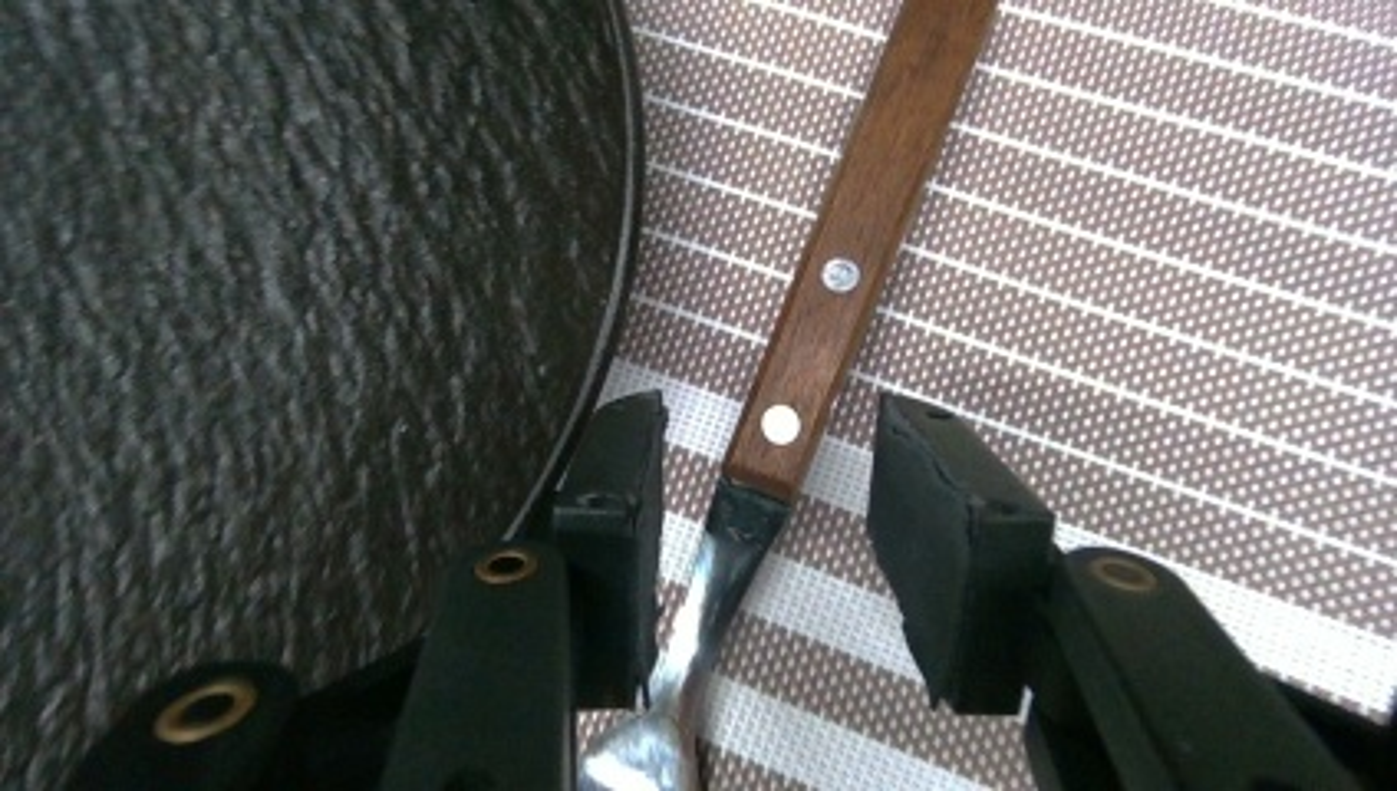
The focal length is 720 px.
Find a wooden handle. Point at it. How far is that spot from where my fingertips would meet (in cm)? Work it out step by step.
Where the fingertips would meet: pixel (754, 437), depth ≈ 11.2 cm
Wooden handle: pixel (845, 248), depth ≈ 12.1 cm
Forward = object depth − fingertip depth = 12.1 − 11.2 = 0.9 cm
Right of the fingertips ≈ 1.6 cm
Down from the fingertips ≈ -3.1 cm
Distance = √(forward² + right² + down²) = √(0.9² + 1.6² + (-3.1)²) = 3.6 cm
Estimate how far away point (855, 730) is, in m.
0.121
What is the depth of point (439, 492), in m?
0.115
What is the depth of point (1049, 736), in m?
0.067
